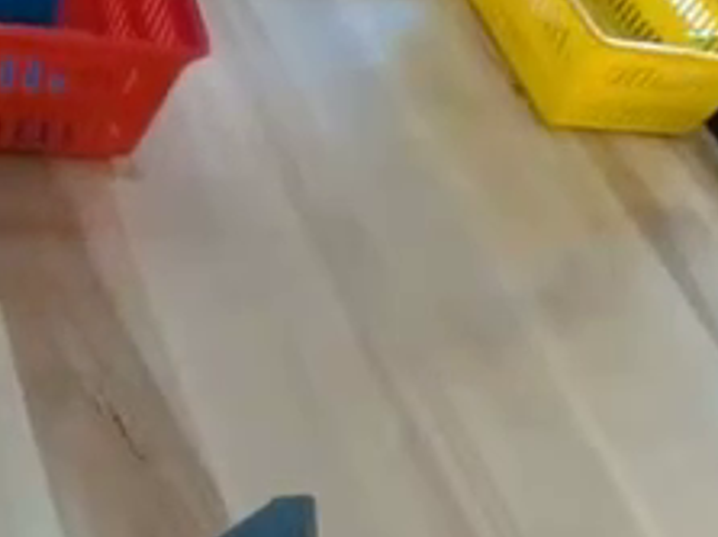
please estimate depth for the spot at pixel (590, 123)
Somewhere near 0.486 m.
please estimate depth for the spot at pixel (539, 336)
Somewhere near 0.381 m.
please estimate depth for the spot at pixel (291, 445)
Somewhere near 0.308 m.
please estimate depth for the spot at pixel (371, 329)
Somewhere near 0.353 m.
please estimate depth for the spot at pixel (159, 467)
Somewhere near 0.288 m.
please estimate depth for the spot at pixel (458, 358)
Somewhere near 0.358 m.
